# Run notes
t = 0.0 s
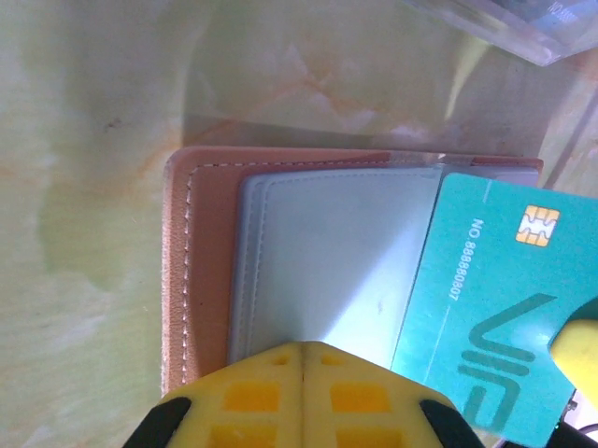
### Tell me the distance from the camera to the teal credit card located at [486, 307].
0.112 meters

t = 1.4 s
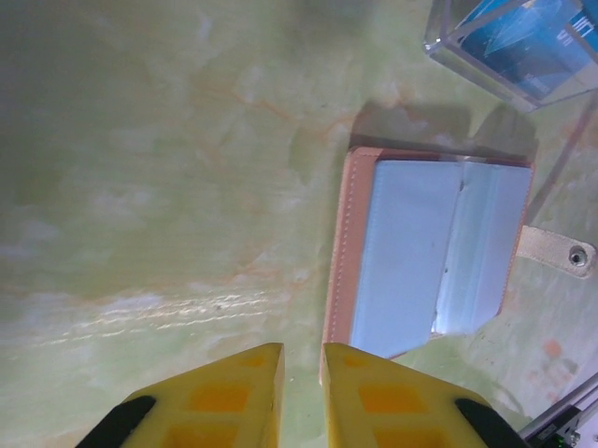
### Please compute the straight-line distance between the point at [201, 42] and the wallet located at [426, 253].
0.128 meters

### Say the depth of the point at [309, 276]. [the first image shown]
0.087 meters

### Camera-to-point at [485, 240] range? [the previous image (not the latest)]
0.107 meters

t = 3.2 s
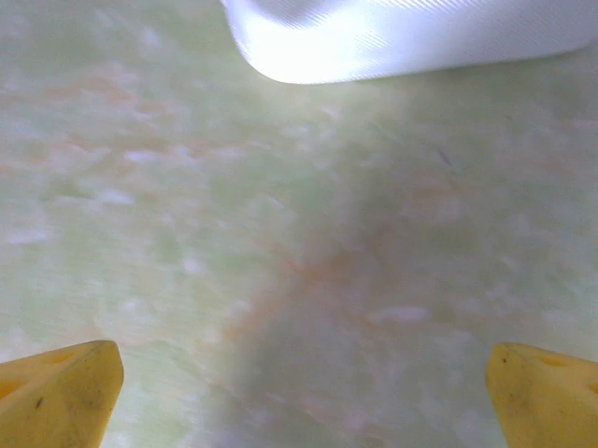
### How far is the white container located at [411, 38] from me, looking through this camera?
0.175 meters

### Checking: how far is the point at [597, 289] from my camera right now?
0.190 meters

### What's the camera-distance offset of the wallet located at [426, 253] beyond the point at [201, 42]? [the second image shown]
0.068 meters

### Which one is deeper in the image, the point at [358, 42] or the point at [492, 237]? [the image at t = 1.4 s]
the point at [492, 237]

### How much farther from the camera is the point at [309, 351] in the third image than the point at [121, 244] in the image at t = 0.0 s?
0.117 meters

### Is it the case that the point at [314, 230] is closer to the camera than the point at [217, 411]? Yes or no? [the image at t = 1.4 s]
no

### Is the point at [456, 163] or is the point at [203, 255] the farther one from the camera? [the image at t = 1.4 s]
the point at [456, 163]

